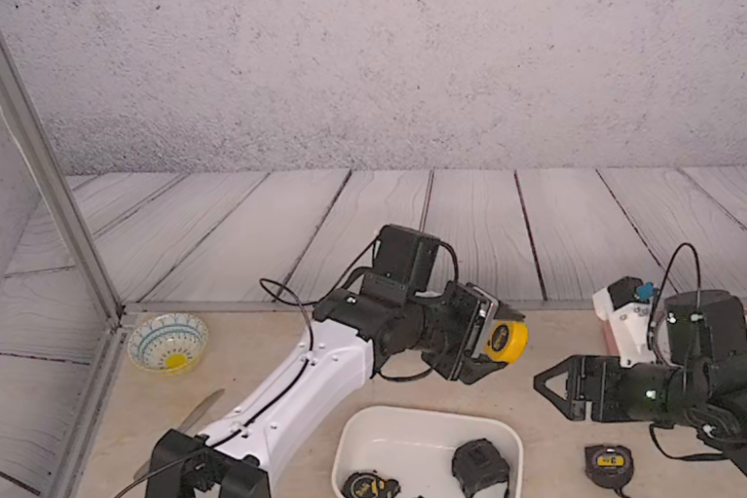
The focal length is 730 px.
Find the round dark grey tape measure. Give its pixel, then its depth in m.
(610, 467), 0.993 m
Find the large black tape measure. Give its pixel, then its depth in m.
(476, 466), 0.994 m
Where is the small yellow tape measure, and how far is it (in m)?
(507, 341), 0.863 m
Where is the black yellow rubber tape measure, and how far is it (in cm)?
(369, 487), 97.6 cm
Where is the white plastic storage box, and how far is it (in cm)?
(415, 447), 105.5 cm
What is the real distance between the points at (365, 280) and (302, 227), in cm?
45.6
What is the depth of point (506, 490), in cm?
100.1
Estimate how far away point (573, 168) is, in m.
1.084
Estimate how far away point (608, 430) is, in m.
1.083
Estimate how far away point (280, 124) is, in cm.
103.4
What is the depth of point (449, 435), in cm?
101.5
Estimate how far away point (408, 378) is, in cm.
81.4
